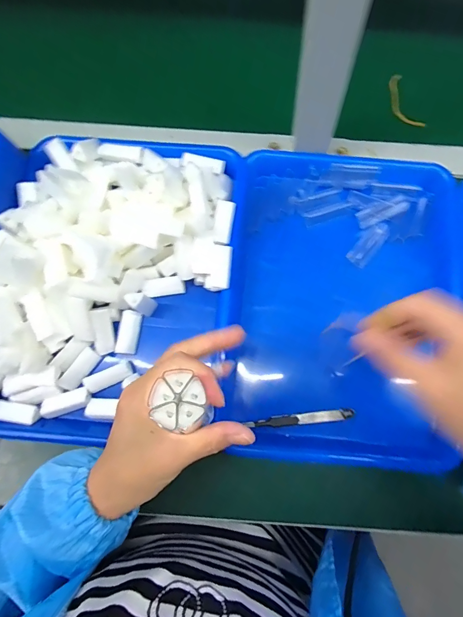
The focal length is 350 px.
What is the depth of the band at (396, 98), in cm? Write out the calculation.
Opposite edges: (393, 74), (420, 128)
Physical span ≈ 7.8 cm
Span in the image = √((420 − 393)² + (128 − 74)²) = 60 px
Distance = focal length × physical span ÷ span in the image = 350 × 7.8 ÷ 60 = 45.5 cm
